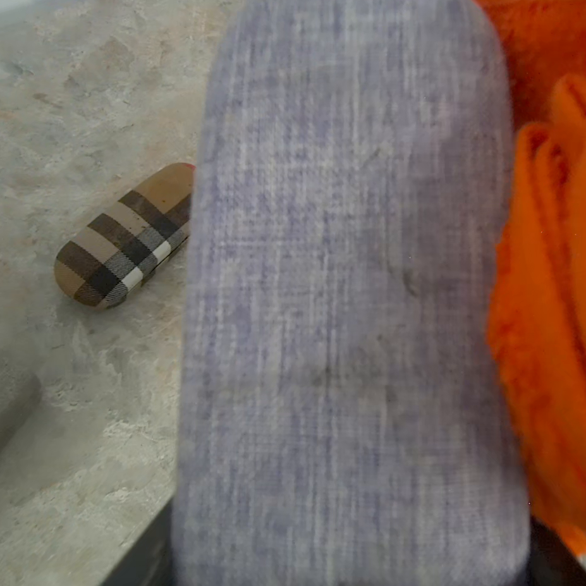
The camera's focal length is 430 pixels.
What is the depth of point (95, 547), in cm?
27.1
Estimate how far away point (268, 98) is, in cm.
7.6
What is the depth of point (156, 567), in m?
0.075
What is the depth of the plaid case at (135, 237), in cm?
34.5
